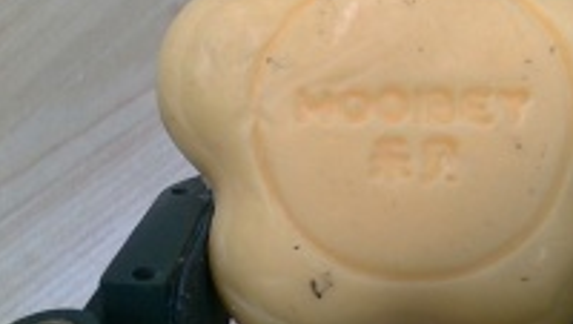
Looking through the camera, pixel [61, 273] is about 16.9 centimeters away.
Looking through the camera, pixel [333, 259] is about 6.4 centimeters away.
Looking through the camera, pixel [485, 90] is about 6.2 centimeters away.
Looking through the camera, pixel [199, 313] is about 7.6 centimeters away.
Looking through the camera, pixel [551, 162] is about 6.3 centimeters away.
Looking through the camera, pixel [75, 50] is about 18.0 centimeters away.
